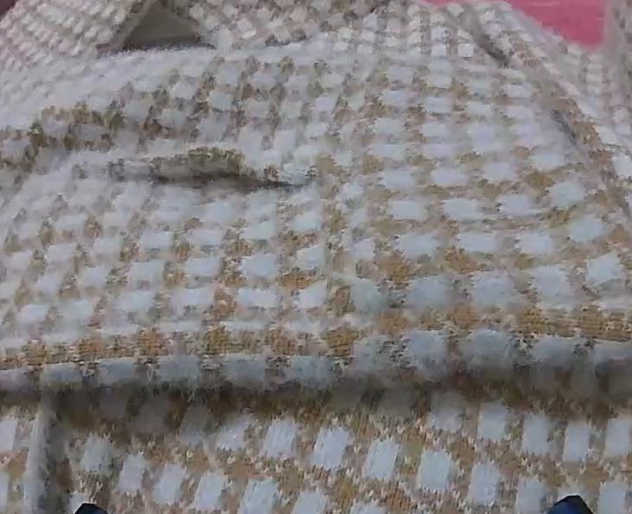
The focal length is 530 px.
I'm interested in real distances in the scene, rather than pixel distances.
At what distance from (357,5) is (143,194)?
0.497ft

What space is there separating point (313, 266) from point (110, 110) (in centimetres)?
9.5

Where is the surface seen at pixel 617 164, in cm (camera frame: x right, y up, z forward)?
(8.5, 3.0, 13.3)

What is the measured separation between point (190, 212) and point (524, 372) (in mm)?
95

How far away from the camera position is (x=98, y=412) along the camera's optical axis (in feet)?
0.359

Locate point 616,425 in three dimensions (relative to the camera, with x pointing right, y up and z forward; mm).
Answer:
(64, -33, 95)

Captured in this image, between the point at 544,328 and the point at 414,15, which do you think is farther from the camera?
the point at 414,15

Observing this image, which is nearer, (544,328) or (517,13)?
(544,328)

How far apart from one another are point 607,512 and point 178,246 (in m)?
0.116

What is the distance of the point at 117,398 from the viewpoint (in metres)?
0.111

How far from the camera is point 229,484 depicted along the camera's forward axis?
0.099m

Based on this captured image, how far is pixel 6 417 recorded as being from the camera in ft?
0.348

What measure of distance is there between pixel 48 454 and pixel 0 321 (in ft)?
0.123

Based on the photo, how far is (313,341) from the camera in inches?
4.16

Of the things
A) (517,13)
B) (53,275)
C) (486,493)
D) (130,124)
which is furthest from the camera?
(517,13)

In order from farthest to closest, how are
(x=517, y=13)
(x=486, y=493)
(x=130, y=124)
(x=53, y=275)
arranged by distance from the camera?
1. (x=517, y=13)
2. (x=130, y=124)
3. (x=53, y=275)
4. (x=486, y=493)

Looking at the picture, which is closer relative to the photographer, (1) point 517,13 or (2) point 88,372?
(2) point 88,372

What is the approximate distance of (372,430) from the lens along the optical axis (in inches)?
4.05

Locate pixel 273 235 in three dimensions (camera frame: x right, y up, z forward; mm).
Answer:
(-10, 6, 132)

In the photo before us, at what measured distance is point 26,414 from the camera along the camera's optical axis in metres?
0.106

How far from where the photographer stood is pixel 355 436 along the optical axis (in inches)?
4.03

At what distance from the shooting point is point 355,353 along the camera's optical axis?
0.104m

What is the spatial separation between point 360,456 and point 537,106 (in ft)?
0.425
